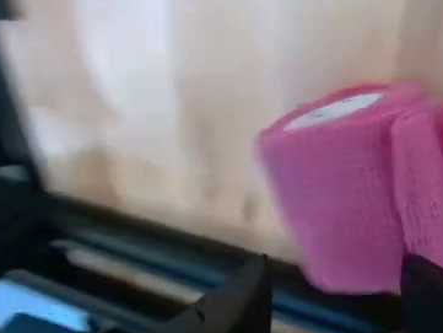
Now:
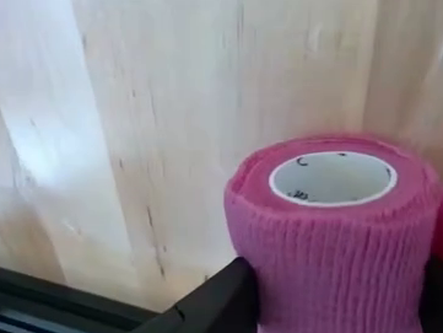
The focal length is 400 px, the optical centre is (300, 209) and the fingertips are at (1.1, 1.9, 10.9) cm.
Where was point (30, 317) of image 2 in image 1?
[99, 237]
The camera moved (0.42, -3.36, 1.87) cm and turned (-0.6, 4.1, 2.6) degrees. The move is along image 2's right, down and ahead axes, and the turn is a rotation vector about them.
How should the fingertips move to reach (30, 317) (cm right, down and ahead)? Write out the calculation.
Match in image 1: (99, 237)
Lens distortion: small
Corrected for the turn = (99, 237) rotated by (0.6, -4.1, -2.6) degrees = (63, 244)
Disparity in y = 244 - 317 = -73 px
Pixels from centre = 244 - 209 = 35 px
Depth = (focal length × move down - pixels from centre × move ahead) / disparity = (400 × (-3.36) - 35 × 1.87) / (-73) = (-1344 - 65.45) / (-73) = -1409.45 / (-73) = 19.3 cm
Right of the camera ≈ -13.2 cm
Down from the camera ≈ 5.3 cm
Offset = (right, down, depth) - fingertips = (-13.2, 5.3, 19.3) - (1.1, 1.9, 10.9) = (-14.3, 3.4, 8.4) cm
If I closed now, would that point be between the fingertips? no
